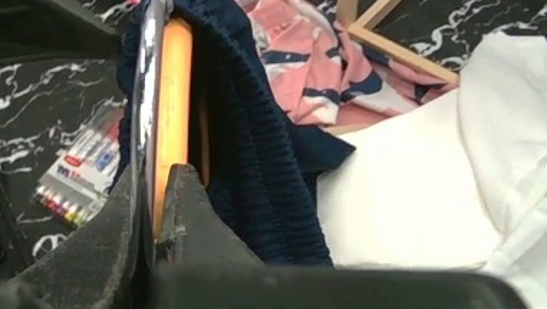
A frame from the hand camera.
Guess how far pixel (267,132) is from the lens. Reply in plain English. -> In this image, the depth of pixel (267,132) is roughly 8.5in.
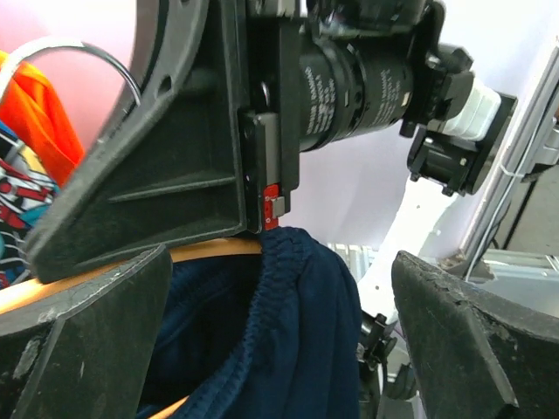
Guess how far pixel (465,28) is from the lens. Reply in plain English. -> In this image, the depth of pixel (465,28) is roughly 21.7in.
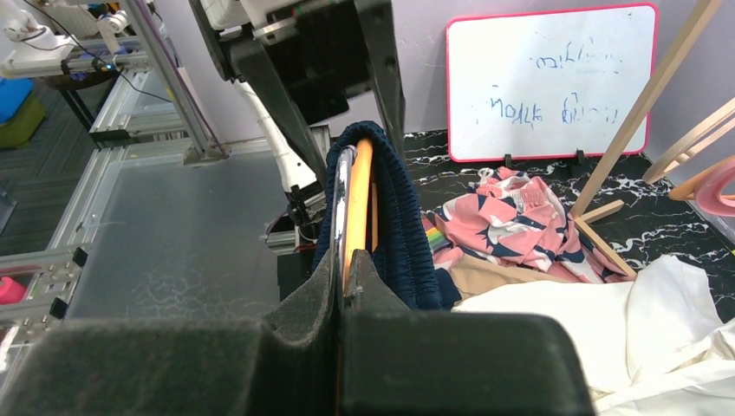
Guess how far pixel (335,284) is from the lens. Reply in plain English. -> In this image, the depth of pixel (335,284) is roughly 3.9in.
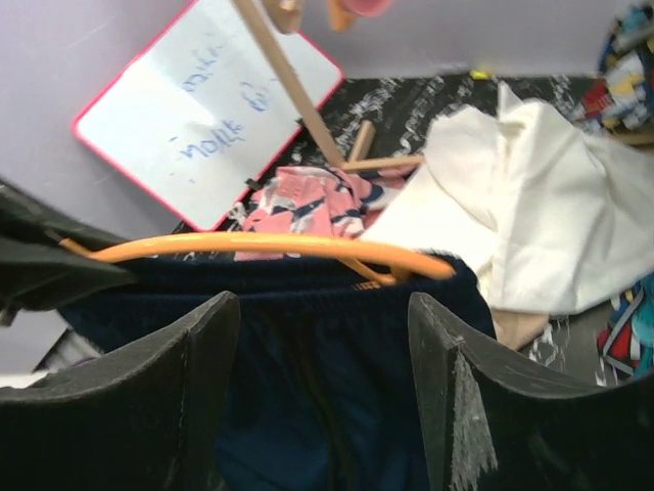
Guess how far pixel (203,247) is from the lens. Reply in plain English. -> In this image, the depth of pixel (203,247) is roughly 9.8in.
